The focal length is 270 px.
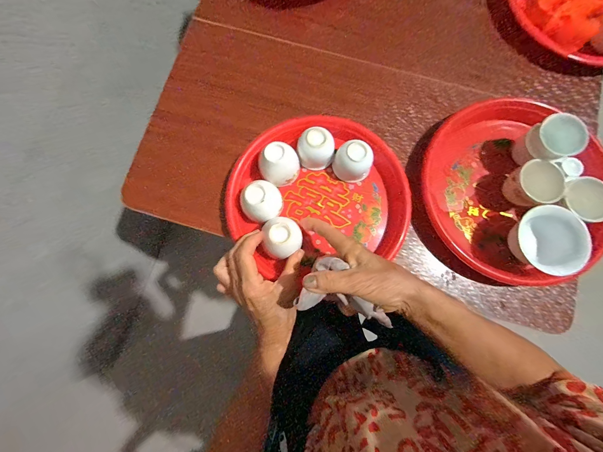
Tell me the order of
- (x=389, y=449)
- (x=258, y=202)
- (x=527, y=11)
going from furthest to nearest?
(x=527, y=11)
(x=258, y=202)
(x=389, y=449)

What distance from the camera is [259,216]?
0.347 meters

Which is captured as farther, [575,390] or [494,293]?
[494,293]

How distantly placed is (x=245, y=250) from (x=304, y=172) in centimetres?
15.5

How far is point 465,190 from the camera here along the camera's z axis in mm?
389

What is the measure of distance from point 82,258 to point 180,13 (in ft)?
1.998

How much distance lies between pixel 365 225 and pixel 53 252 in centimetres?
63.9

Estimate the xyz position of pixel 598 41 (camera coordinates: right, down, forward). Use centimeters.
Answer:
(45.7, -28.4, 41.7)

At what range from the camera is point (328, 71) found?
434 mm

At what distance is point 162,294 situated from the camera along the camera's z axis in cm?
90.3

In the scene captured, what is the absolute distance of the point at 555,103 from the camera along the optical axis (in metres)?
0.415

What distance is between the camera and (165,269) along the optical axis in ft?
2.998

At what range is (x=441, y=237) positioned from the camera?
0.356 meters

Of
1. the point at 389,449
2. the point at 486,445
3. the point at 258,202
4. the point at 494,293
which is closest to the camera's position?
the point at 486,445

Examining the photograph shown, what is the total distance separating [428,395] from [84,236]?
29.20 inches

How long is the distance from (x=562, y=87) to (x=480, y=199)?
0.221m

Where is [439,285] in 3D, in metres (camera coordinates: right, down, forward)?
(0.188, 0.082, 0.368)

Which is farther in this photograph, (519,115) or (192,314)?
(192,314)

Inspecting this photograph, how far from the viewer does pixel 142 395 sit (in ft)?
2.676

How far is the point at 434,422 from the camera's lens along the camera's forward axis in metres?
0.267

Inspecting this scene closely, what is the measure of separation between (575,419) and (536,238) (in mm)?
218

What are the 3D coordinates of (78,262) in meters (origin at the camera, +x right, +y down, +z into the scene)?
(-0.512, 0.083, 0.623)

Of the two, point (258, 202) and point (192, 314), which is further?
point (192, 314)
